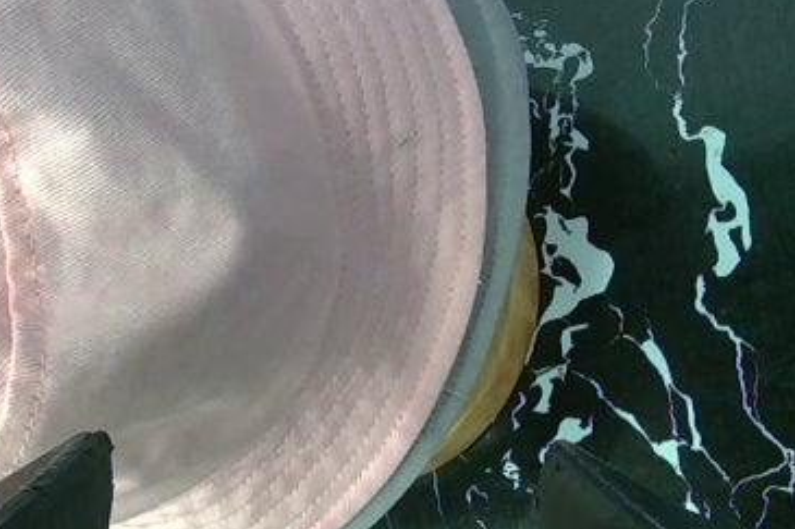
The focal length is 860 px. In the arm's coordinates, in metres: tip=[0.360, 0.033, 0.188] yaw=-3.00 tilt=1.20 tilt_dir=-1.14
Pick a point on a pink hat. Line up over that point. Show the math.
Pink hat: at (53, 136)
Where the gripper would land: (629, 499)
Offset right in the picture ≈ -0.031 m
Offset up in the picture ≈ 0.057 m
Picture right, in the arm's axes = (cos(yaw), sin(yaw)) = (cos(-3.00), sin(-3.00)) = (-0.990, -0.141)
Picture up, in the arm's axes = (-sin(yaw), cos(yaw)) = (0.141, -0.990)
Move = offset right × picture right + offset up × picture up = -0.031 × (-0.990, -0.141) + 0.057 × (0.141, -0.990) = (0.039, -0.052) m
Goal = tip + move = (0.360, 0.033) + (0.039, -0.052) = (0.399, -0.019) m
Distance to move = √(0.039² + (-0.052)²) = 0.065 m
Already lined up (within 0.02 m)? 0.065 ≥ 0.02, so no
